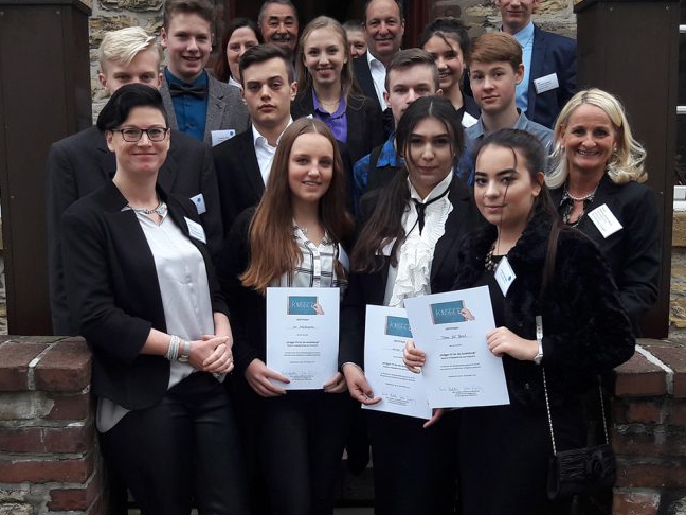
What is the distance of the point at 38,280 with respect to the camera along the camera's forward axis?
3060mm

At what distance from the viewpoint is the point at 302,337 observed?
255cm

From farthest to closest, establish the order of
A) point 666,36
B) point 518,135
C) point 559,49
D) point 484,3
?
point 484,3 → point 559,49 → point 666,36 → point 518,135

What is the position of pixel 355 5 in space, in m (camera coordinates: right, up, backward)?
(0.16, 3.45, -10.85)

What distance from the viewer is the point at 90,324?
2.28 meters

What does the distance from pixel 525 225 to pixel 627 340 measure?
1.41 feet

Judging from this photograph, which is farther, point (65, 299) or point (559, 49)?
point (559, 49)

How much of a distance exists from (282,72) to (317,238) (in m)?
0.74

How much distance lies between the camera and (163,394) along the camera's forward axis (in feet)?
7.91

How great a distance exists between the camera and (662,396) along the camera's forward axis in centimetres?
240

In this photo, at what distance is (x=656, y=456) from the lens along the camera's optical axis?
242 centimetres

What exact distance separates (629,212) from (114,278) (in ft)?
5.16

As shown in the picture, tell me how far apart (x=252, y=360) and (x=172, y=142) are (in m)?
0.90

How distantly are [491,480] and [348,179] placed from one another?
4.05 ft

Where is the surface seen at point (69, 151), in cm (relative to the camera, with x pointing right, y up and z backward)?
(-96, 37, -274)

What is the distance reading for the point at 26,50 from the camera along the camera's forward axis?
2.94 meters

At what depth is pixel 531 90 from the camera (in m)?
4.01

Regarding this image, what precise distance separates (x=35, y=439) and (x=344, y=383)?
0.98m

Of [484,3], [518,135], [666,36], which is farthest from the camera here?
[484,3]

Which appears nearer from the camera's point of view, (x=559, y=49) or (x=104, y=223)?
(x=104, y=223)

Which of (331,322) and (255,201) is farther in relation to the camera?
(255,201)

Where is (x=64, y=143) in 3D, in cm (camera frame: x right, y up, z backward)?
(-99, 40, -275)

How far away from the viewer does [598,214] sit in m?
2.47
